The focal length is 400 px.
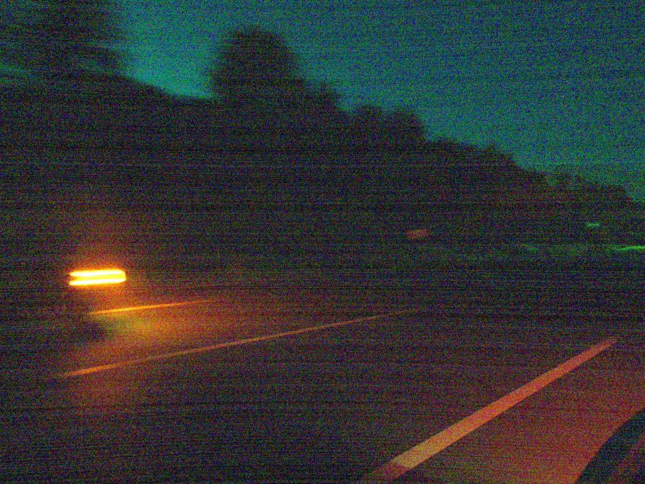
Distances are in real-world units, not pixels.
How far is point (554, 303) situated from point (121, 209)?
1726 cm

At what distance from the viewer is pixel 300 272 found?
1692 centimetres

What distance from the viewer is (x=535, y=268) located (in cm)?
2123

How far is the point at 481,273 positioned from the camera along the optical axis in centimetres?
1835

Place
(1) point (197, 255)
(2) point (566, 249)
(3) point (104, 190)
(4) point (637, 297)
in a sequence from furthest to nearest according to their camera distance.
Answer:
1. (2) point (566, 249)
2. (3) point (104, 190)
3. (1) point (197, 255)
4. (4) point (637, 297)

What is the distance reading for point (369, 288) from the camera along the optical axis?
12276mm

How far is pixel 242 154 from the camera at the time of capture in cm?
2658

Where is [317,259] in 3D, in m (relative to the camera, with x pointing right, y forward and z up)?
(-0.24, 19.18, -0.81)

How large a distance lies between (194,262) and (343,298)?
733cm

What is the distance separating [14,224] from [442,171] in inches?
1307

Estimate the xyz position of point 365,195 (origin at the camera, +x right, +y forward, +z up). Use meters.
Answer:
(3.42, 32.07, 3.55)

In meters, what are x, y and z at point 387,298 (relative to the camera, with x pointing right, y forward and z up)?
(1.64, 10.30, -1.39)

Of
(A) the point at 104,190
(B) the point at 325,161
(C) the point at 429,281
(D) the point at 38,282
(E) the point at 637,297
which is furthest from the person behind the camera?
(B) the point at 325,161

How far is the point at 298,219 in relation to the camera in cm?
2511

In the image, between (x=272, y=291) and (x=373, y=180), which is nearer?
(x=272, y=291)

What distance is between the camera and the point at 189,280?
534 inches

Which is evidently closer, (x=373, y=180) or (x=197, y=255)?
(x=197, y=255)

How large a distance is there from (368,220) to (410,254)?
739cm

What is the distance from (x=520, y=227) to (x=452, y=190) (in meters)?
9.39

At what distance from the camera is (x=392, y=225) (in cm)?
3072

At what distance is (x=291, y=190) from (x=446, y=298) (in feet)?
64.8

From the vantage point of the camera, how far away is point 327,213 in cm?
2741

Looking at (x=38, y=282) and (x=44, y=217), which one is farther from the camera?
(x=44, y=217)
